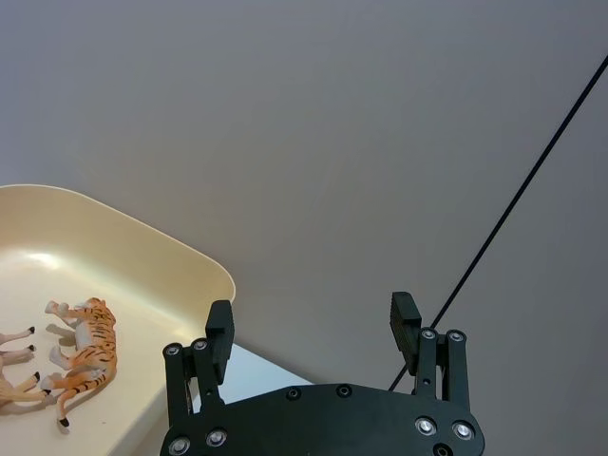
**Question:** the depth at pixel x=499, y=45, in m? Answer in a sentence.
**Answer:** That's 0.253 metres.

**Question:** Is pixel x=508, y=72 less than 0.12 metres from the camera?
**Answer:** No

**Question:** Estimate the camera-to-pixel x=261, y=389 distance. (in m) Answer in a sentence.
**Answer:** That's 0.356 metres.

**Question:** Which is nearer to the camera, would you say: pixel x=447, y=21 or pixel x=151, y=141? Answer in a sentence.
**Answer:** Pixel x=447, y=21 is closest.

